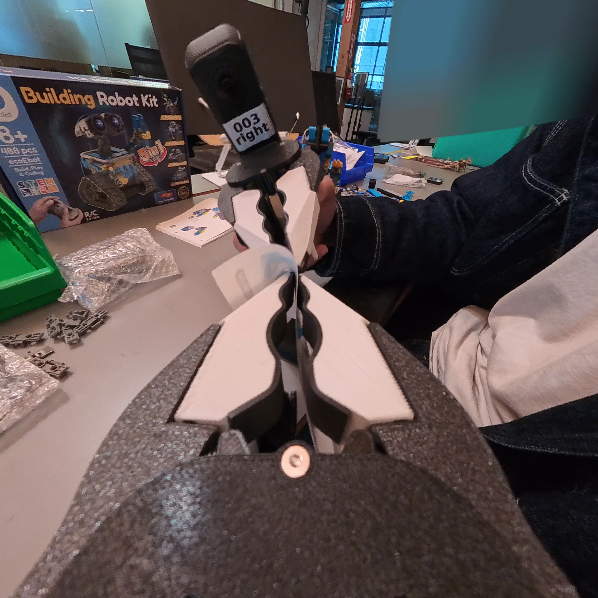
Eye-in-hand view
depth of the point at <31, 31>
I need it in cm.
234.9 cm

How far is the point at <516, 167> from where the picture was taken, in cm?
30.3 cm

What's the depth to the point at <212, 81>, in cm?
18.5 cm

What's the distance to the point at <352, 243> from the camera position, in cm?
31.9 cm

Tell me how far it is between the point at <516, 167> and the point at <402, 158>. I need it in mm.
1273 mm

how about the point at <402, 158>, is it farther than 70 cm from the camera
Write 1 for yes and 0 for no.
1

